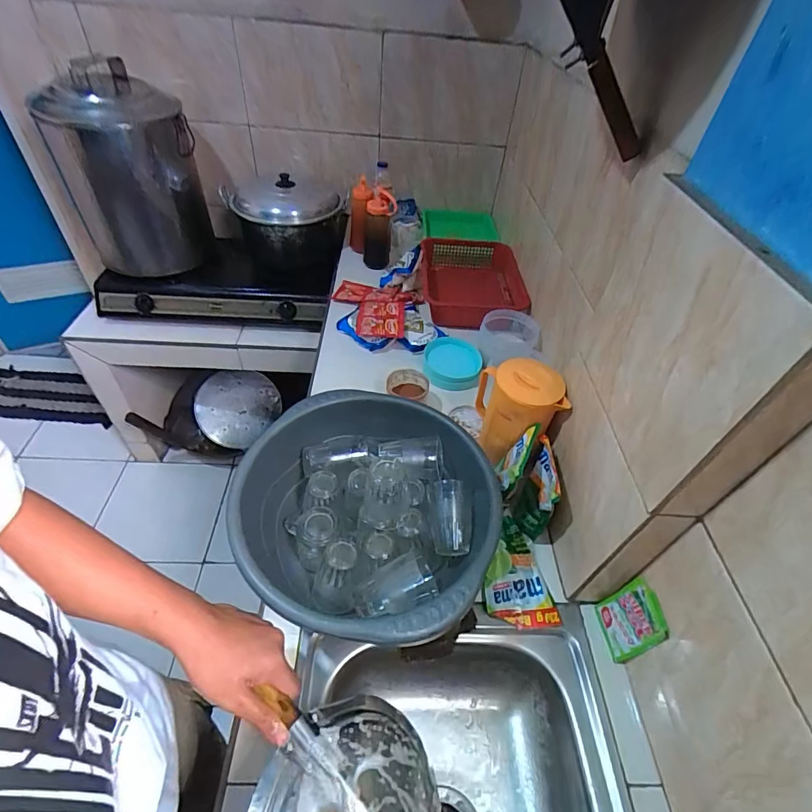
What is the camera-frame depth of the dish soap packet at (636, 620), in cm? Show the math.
Opposite edges: (604, 635), (660, 604)
Real size across the view ≈ 8.6 cm
Size in the image = √((660 − 604)² + (635 − 604)²) = 64 px
Focal length ≈ 430 px
Depth = focal length × real size ÷ size in the image = 430 × 8.6 ÷ 64 = 57.8 cm
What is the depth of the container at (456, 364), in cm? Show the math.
Opposite edges: (423, 364), (483, 364)
Real size across the view ≈ 13.6 cm
Size in the image = 483 − 423 = 60 px
Depth = focal length × real size ÷ size in the image = 430 × 13.6 ÷ 60 = 97.5 cm
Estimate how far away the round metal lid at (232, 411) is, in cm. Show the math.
Opposite edges: (193, 411), (282, 411)
Real size across the view ≈ 34.8 cm
Size in the image = 282 − 193 = 89 px
Depth = focal length × real size ÷ size in the image = 430 × 34.8 ÷ 89 = 168.1 cm
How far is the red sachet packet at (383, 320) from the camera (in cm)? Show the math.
Opposite edges: (356, 319), (405, 319)
Real size across the view ≈ 12.0 cm
Size in the image = 405 − 356 = 49 px
Depth = focal length × real size ÷ size in the image = 430 × 12.0 ÷ 49 = 105.3 cm
